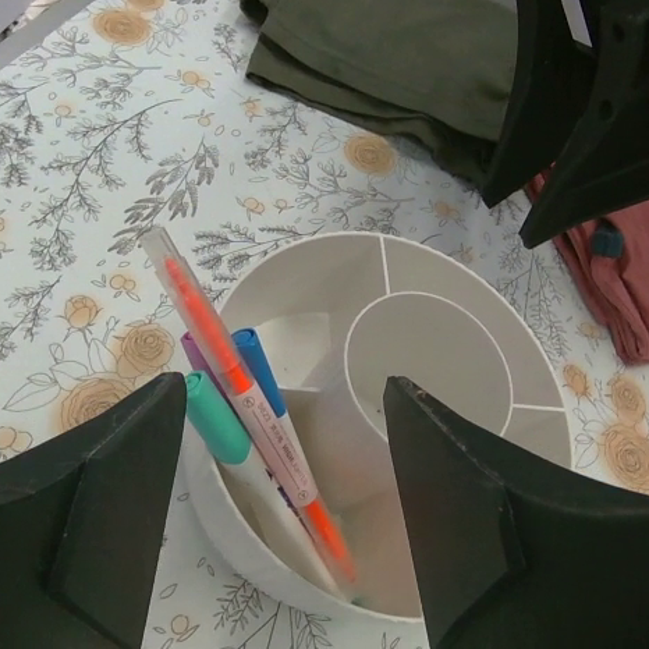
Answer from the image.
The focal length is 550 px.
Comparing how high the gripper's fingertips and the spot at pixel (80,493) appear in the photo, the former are higher.
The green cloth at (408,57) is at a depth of 16.1 inches.
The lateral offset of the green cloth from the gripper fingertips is 3.5 inches right.
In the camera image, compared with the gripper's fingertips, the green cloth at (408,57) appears higher.
